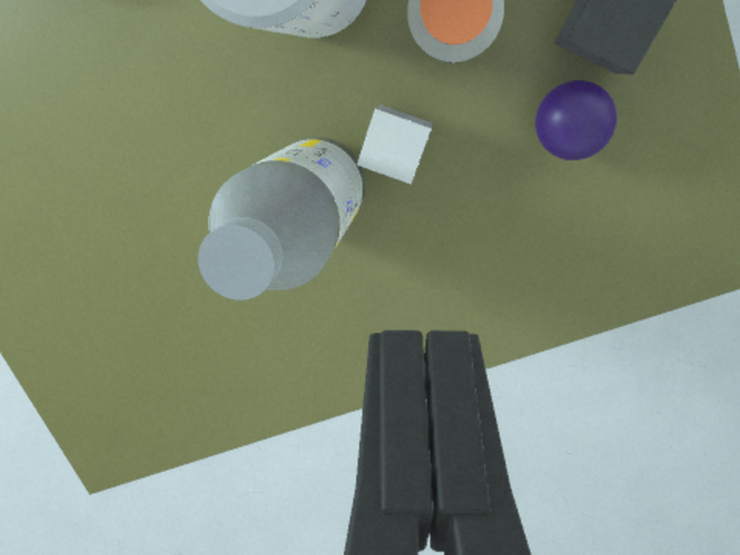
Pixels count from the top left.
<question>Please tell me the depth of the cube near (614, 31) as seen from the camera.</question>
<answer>0.313 m</answer>
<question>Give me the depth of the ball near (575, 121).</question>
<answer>0.326 m</answer>
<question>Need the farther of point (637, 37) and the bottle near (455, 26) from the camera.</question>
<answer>point (637, 37)</answer>
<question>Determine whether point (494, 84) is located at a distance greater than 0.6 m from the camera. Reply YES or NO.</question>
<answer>NO</answer>
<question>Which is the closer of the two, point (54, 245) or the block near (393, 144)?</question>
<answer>the block near (393, 144)</answer>
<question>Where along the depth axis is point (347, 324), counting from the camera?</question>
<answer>0.425 m</answer>
